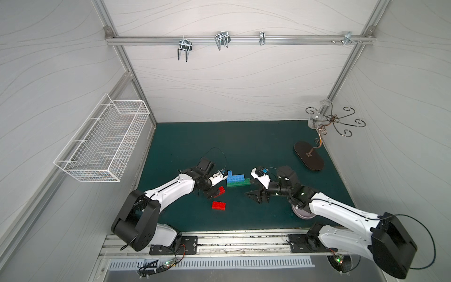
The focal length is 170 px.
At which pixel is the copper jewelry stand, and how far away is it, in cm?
(313, 157), 103.5 cm
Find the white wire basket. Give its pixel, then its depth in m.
(101, 150), 0.696 m
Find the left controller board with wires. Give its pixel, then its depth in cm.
(145, 266), 70.9 cm
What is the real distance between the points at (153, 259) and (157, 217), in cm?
43.8
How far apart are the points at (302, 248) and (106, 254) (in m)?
0.842
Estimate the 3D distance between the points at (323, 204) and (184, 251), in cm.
59.3
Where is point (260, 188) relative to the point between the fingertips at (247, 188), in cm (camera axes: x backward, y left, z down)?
7.4, -4.7, -2.0
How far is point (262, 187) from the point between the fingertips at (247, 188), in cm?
9.7
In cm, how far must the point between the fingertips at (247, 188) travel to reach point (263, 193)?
10.6
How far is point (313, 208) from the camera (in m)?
0.573
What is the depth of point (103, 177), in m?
0.580
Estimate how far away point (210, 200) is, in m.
0.793
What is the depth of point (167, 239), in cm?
60.8
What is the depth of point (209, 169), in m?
0.736
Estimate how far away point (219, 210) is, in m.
0.853
